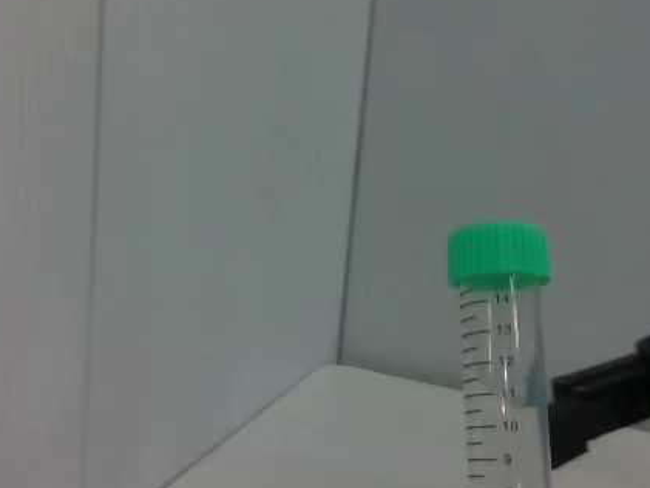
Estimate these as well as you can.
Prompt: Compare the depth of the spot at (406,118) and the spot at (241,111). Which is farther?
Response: the spot at (406,118)

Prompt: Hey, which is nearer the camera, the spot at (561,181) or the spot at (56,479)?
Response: the spot at (56,479)

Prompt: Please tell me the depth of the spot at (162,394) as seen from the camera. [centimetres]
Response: around 59.9 cm

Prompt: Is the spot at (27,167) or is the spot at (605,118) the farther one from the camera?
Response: the spot at (605,118)

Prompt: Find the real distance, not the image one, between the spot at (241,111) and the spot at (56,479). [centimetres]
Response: around 27.3 cm

